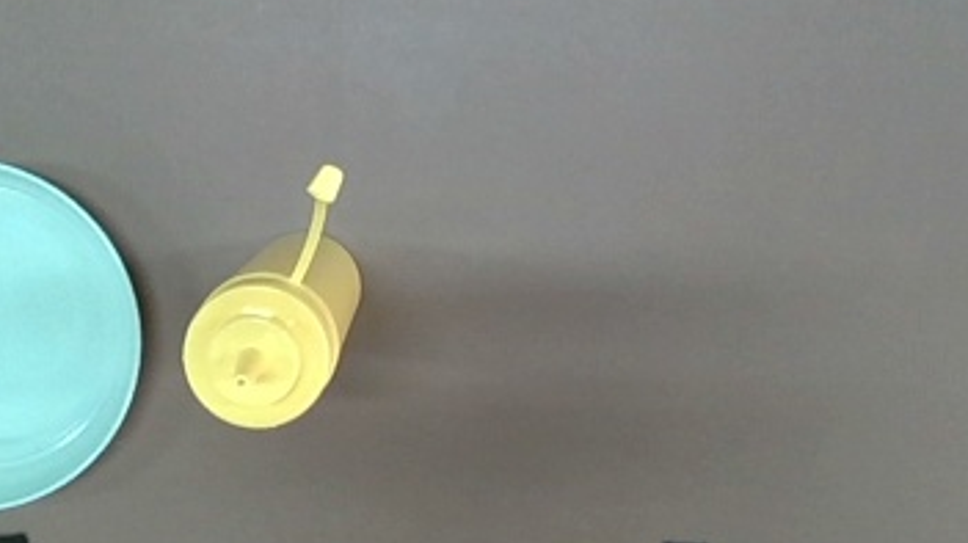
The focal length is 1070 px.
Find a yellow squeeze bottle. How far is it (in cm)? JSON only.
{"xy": [268, 334], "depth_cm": 43.3}
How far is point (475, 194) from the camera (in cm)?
59.8
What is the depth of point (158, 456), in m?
0.615
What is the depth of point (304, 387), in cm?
44.1
